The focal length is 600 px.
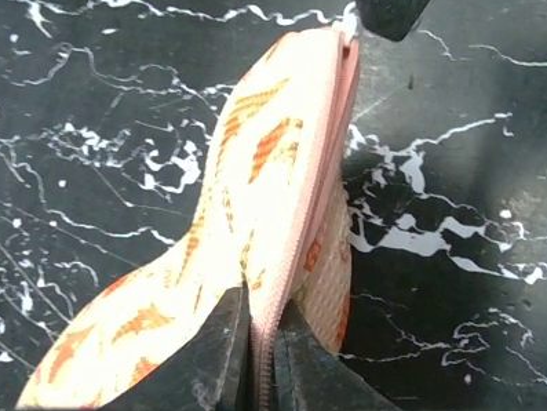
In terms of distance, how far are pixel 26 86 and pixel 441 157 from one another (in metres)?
0.295

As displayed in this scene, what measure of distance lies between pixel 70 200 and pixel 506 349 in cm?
27.2

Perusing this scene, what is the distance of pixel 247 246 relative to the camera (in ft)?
0.462

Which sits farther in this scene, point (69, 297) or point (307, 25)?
point (69, 297)

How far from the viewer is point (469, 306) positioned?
0.254 m

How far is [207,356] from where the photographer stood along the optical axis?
100 mm

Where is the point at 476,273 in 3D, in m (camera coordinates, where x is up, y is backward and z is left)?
(-0.029, -0.255, -0.087)

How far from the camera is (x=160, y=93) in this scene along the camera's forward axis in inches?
14.03

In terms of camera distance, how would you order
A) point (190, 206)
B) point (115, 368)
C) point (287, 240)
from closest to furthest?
point (287, 240)
point (115, 368)
point (190, 206)

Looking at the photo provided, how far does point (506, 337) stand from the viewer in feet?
0.804

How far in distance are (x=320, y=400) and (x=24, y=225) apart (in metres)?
0.365

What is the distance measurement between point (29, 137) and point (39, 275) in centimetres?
9.6

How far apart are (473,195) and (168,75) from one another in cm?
19.1

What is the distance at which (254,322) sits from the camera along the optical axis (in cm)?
12.5

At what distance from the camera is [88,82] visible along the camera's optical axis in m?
0.387

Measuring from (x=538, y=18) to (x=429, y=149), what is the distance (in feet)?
0.232

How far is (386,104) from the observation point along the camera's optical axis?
11.26 inches

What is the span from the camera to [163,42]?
361mm

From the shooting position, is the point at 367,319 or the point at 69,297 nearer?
the point at 367,319

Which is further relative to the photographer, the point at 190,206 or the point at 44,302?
the point at 44,302

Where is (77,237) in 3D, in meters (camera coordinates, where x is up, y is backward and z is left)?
(-0.021, -0.373, 0.123)

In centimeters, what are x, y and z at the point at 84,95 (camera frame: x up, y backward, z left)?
(7.0, -38.7, 12.2)

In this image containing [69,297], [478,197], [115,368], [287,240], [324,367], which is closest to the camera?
[324,367]
